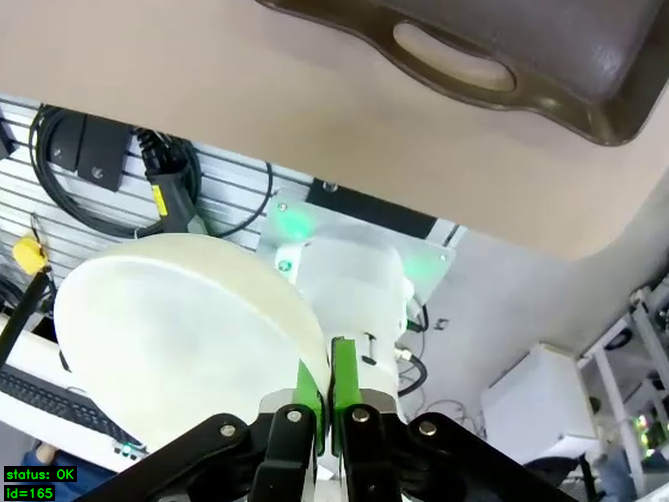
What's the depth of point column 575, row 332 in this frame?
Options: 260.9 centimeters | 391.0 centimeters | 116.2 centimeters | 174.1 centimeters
174.1 centimeters
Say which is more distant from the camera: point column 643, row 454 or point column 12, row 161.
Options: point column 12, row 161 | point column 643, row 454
point column 643, row 454
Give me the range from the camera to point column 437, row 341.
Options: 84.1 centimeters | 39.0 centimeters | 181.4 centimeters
181.4 centimeters
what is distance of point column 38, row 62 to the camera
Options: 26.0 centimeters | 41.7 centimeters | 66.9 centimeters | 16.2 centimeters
26.0 centimeters
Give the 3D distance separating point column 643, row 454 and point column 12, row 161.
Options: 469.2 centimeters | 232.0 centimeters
232.0 centimeters
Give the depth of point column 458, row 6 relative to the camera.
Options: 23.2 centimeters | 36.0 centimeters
23.2 centimeters
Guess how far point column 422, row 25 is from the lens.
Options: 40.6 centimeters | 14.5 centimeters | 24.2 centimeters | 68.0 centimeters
24.2 centimeters
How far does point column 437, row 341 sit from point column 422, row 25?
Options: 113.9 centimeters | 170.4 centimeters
170.4 centimeters
